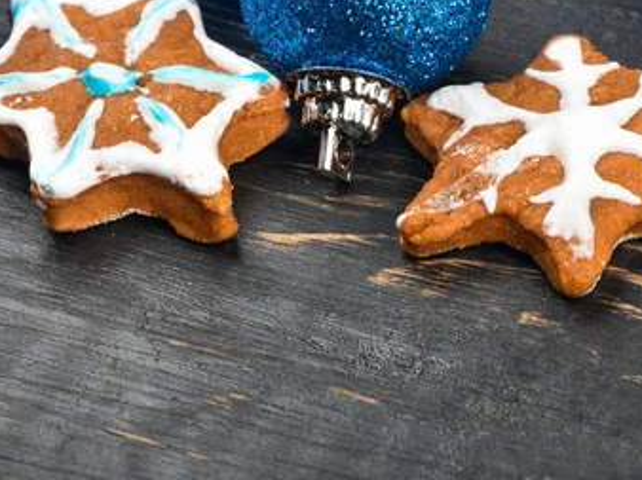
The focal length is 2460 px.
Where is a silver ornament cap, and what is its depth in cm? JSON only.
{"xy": [342, 112], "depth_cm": 47.1}
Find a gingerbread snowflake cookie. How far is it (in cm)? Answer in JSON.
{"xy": [566, 162], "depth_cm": 46.2}
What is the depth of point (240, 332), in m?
0.445
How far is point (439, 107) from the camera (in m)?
0.478
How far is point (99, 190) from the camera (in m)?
0.458
